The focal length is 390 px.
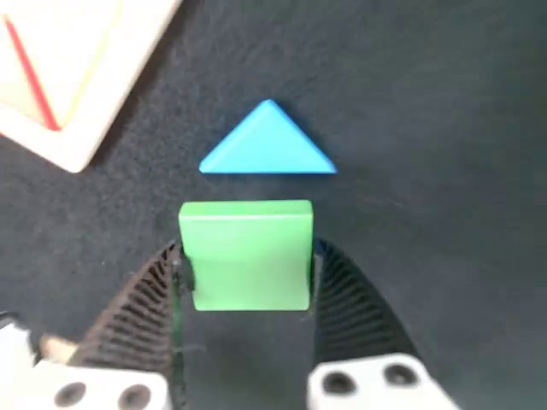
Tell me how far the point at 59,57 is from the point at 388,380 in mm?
134

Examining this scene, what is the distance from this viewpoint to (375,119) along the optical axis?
14.6 cm

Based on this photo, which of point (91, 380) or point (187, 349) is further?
point (187, 349)

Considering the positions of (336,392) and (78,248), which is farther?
(78,248)

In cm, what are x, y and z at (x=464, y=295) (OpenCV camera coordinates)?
(9.3, 4.5, 18.5)

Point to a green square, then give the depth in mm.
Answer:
(248, 255), 122 mm

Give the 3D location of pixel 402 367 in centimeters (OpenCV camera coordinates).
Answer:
(2.7, 3.4, 7.9)

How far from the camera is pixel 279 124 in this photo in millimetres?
138

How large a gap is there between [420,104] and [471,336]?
12.5 centimetres

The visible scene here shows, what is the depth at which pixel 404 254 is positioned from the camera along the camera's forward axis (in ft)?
0.570

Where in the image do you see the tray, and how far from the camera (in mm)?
[72,145], 141 mm

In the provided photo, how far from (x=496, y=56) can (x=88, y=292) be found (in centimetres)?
19.0

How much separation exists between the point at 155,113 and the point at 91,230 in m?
0.059

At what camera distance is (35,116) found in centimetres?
13.6

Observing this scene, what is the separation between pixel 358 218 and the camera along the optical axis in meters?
0.165

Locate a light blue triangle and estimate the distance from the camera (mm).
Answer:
[267, 142], 141 mm

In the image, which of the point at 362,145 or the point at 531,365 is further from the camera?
the point at 531,365

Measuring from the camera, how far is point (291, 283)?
0.127m

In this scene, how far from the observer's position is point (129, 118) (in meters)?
0.143

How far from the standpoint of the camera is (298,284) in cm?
12.7
